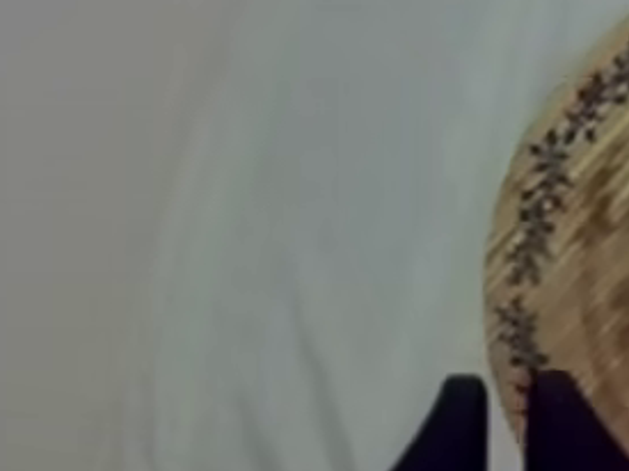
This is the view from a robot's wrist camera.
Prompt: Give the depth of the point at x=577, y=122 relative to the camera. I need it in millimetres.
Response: 442 millimetres

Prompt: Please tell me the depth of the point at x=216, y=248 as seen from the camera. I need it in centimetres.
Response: 58 centimetres

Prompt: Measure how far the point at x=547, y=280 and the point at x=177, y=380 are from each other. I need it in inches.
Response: 10 inches

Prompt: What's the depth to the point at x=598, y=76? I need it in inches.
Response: 17 inches

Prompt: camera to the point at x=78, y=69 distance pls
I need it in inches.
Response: 21 inches

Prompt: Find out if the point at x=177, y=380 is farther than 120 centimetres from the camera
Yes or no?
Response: no

